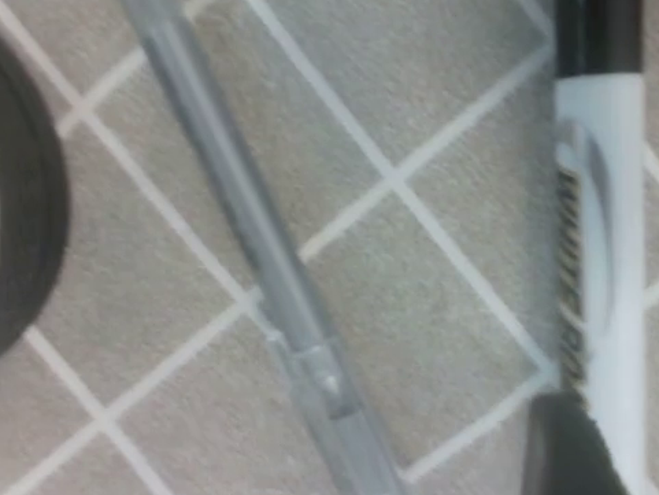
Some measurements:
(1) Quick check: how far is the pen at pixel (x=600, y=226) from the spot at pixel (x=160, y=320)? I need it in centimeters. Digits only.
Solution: 8.7
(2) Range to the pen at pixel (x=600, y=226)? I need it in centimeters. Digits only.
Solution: 14.7
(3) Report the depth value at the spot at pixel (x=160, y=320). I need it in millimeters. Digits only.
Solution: 169
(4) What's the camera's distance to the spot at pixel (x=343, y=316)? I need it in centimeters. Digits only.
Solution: 16.4
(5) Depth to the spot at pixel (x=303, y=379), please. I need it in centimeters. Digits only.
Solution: 16.6
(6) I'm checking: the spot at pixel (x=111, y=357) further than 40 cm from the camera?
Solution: no
